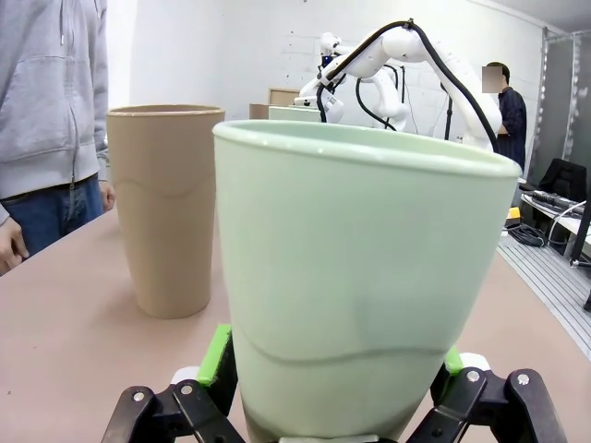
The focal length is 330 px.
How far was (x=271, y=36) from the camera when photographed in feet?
10.406

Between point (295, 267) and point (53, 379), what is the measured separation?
217mm

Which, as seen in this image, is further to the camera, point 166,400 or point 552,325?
point 552,325

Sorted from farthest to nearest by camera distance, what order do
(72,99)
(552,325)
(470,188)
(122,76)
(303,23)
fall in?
(303,23)
(122,76)
(72,99)
(552,325)
(470,188)

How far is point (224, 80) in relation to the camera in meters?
3.356

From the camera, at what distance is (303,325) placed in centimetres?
6.6

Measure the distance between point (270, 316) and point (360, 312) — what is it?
0.74 inches

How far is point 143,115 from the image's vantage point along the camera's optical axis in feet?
0.606

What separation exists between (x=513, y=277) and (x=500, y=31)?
13.354 ft

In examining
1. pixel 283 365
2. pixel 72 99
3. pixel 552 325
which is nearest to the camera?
pixel 283 365

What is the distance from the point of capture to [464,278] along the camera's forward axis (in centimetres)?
6.4

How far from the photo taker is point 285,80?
132.20 inches

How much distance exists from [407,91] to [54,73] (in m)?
3.416

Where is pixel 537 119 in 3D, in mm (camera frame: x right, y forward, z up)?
(2998, 3246, 1343)

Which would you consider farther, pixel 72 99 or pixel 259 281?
pixel 72 99

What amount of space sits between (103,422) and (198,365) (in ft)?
0.255

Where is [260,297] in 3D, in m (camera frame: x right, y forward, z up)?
(-0.007, 0.068, -0.014)

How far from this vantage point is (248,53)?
3240mm

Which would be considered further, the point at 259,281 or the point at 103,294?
the point at 103,294

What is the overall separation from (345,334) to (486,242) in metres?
0.035

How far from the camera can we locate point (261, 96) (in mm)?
3421

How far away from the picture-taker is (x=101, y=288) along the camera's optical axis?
27.9 cm

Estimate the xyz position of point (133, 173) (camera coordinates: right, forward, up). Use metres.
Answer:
(-0.108, 0.204, 0.036)
